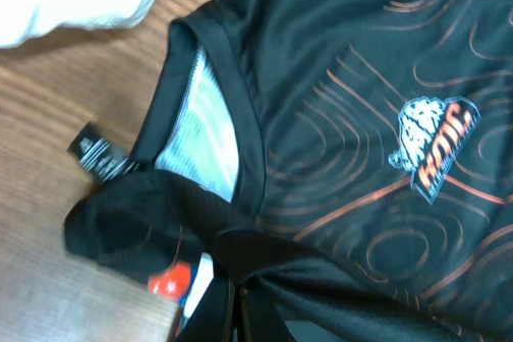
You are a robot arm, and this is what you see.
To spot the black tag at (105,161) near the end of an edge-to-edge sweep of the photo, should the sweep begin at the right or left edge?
right
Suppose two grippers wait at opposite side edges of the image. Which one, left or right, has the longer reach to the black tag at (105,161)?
right
